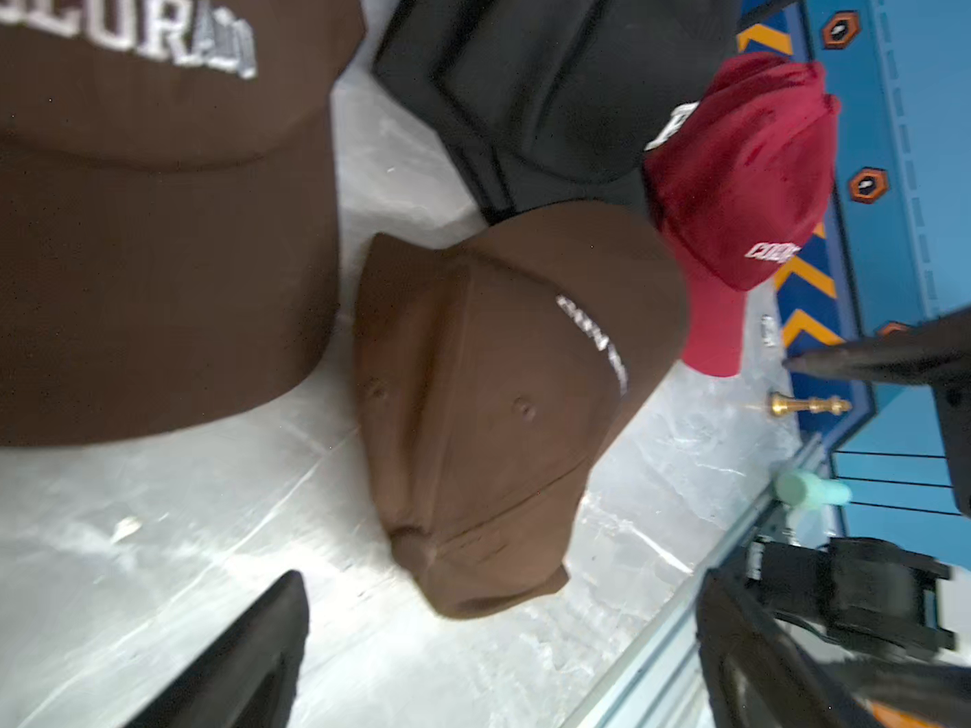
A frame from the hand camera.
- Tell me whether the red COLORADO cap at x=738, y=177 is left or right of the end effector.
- Right.
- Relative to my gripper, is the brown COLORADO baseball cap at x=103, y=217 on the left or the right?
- Left.
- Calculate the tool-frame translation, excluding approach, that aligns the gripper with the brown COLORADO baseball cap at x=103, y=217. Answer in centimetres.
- 12.0 cm to the left, 5.5 cm up.
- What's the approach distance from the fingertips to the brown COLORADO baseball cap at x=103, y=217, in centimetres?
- Around 7.4 cm.
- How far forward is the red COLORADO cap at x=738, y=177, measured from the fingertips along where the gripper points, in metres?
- Around 0.292 m.
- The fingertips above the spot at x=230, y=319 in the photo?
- No.
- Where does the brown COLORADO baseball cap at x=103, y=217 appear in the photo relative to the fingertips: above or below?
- Above.
